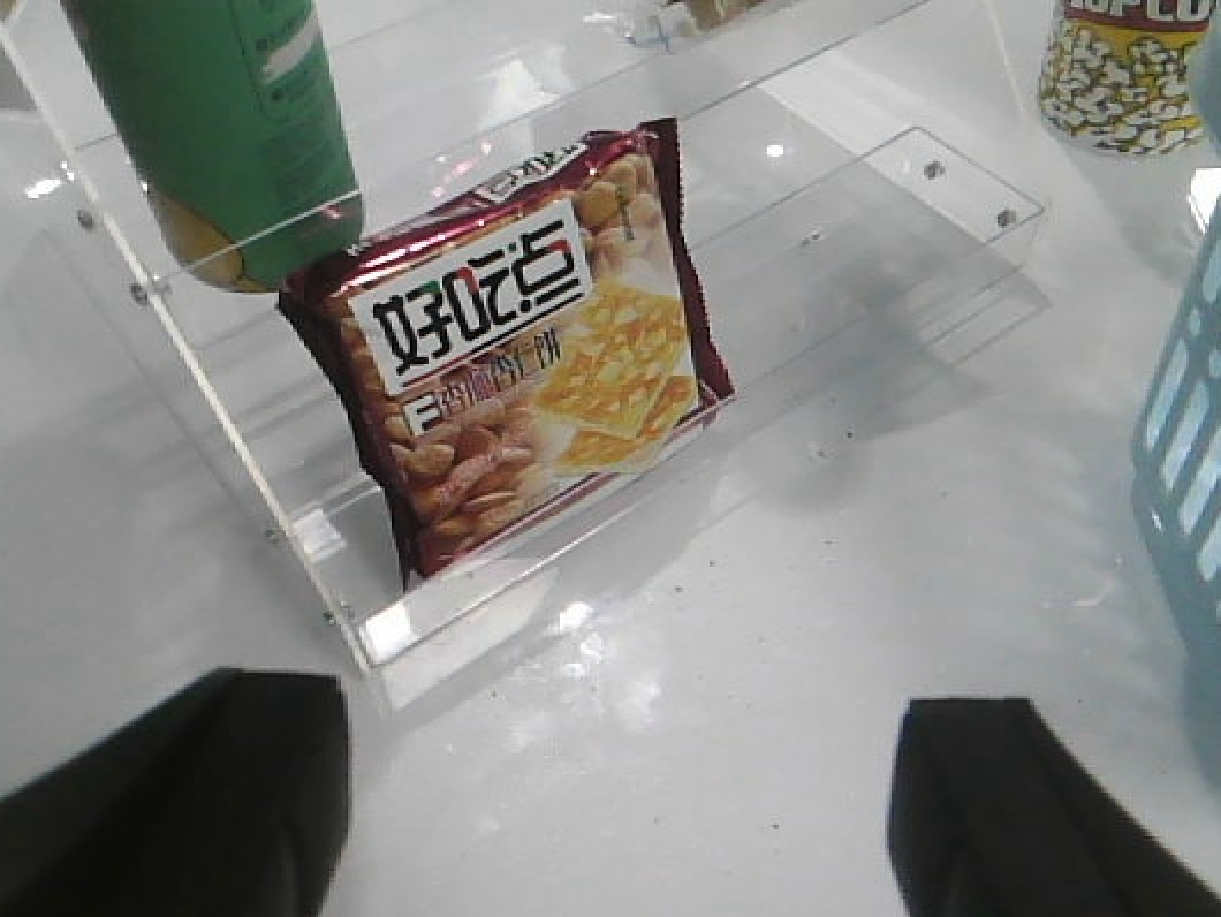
What would you say the width of the maroon-edged cracker packet is? I need it in cm. Round it.
14
I'd like to know the distance between the popcorn cup at pixel (1113, 74) and the maroon-edged cracker packet at pixel (514, 351). I need it in cm. Round it.
35
